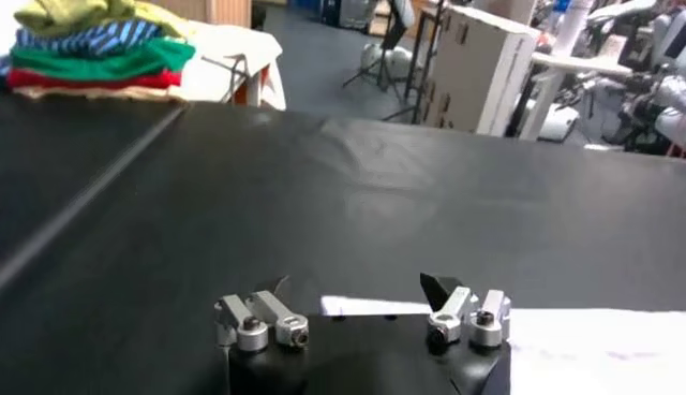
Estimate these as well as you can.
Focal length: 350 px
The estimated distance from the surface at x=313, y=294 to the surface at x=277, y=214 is 0.106 meters.
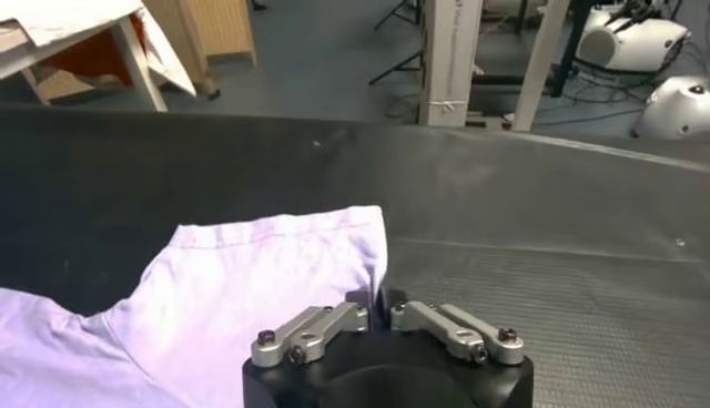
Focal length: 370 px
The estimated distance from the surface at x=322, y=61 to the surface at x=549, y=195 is 2.436 meters.
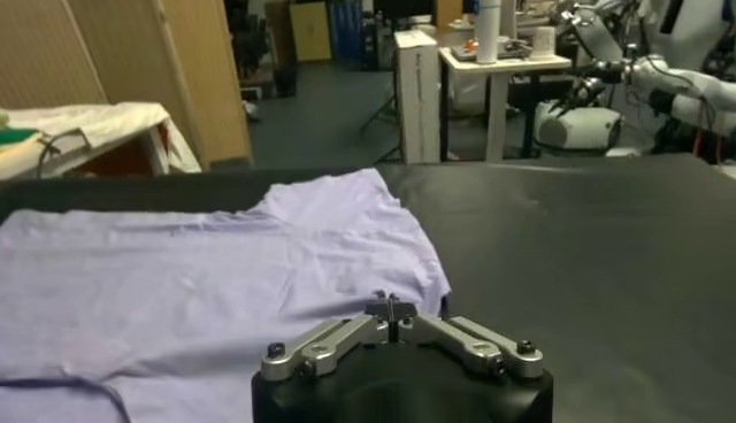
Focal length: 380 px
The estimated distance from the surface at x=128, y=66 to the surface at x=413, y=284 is 2.335 meters.
